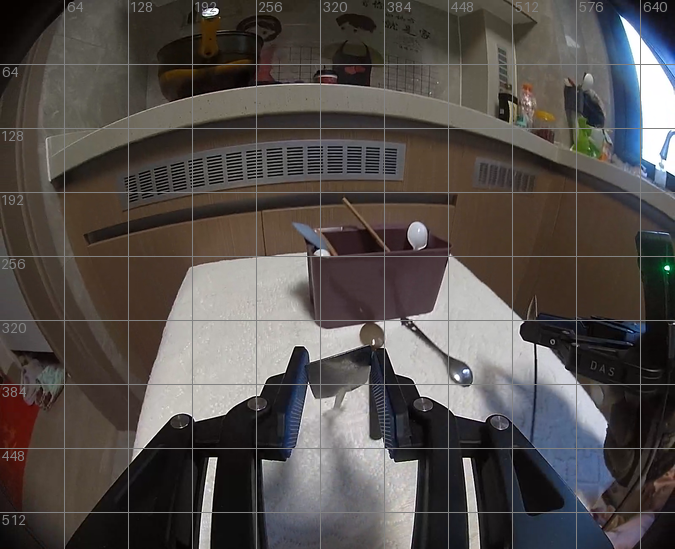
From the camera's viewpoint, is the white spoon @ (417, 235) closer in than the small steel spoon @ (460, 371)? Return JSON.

{"answer": false}

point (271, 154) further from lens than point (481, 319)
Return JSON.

{"answer": true}

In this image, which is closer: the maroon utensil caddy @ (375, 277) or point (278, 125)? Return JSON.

{"answer": "maroon utensil caddy @ (375, 277)"}

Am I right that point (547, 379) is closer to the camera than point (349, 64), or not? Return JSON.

{"answer": true}

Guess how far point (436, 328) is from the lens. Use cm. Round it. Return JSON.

{"answer_cm": 34}

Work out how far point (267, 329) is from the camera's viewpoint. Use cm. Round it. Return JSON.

{"answer_cm": 33}

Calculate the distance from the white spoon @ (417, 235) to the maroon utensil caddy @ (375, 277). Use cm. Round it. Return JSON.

{"answer_cm": 11}

